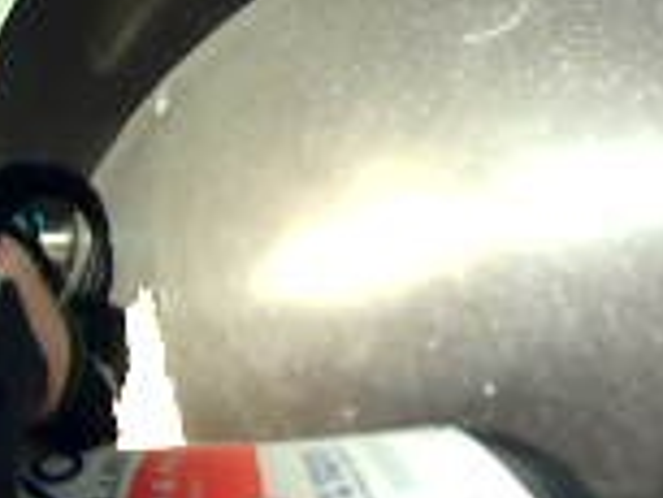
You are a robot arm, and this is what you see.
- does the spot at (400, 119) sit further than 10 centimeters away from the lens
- yes
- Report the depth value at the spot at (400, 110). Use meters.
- Its depth is about 0.16 meters.
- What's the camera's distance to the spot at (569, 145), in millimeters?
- Maybe 116 millimeters.
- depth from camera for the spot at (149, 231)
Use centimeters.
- 29 centimeters.
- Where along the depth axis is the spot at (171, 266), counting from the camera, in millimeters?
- Looks like 260 millimeters.
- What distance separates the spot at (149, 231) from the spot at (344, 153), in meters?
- Approximately 0.20 meters.
